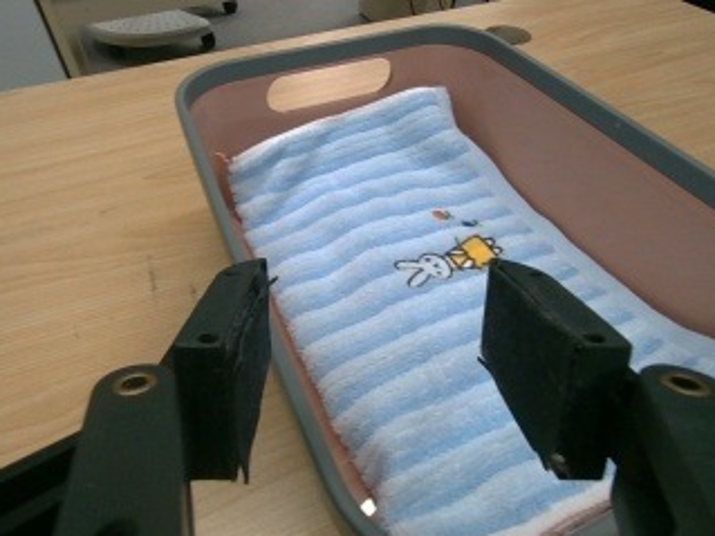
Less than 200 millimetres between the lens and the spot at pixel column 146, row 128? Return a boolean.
False
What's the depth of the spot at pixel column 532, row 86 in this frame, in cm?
27.7 centimetres.
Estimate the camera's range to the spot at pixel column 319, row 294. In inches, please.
10.0 inches.
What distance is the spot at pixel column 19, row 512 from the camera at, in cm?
5.8 centimetres.
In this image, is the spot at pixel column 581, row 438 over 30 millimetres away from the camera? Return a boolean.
True
